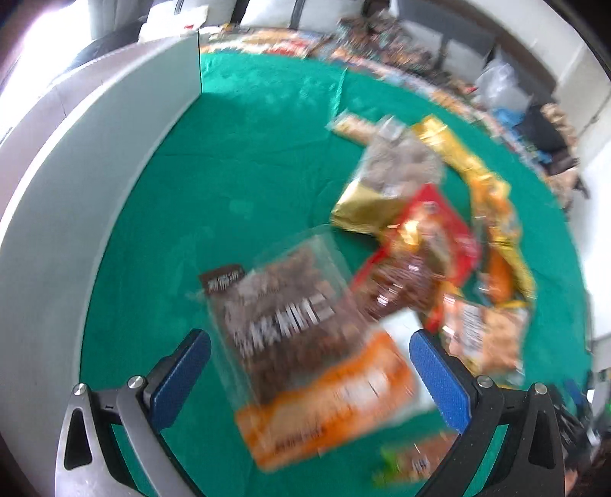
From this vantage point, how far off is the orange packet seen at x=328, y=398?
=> 9.8 cm from the camera.
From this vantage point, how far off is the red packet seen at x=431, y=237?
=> 13.3 cm from the camera.
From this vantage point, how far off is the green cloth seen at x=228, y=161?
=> 19.4 cm from the camera.
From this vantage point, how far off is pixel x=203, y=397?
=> 12.0 cm from the camera.
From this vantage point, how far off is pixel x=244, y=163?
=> 19.6 cm from the camera.
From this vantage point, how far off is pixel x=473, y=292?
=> 15.4 cm from the camera.
